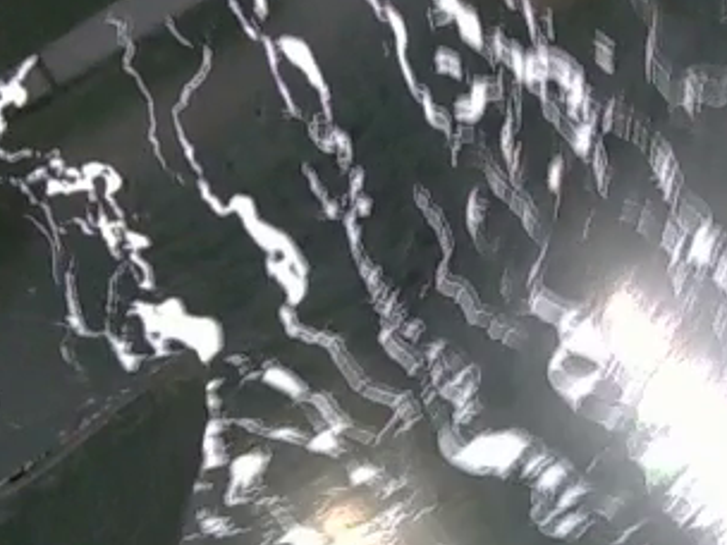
Estimate, in the real 3D scene, the distance from the spot at pixel column 474, row 204 to the spot at pixel column 536, row 484. I need it in inches.
Answer:
4.8
Distance of the spot at pixel column 347, row 252 relative to the spot at pixel column 333, row 524, in inches?
Answer:
4.5
Quick sanity check: the spot at pixel column 68, row 495 more than 3 inches out from the camera?
Answer:
yes
depth from camera for the spot at pixel column 333, row 524
I need it in inches.
Answer:
15.5
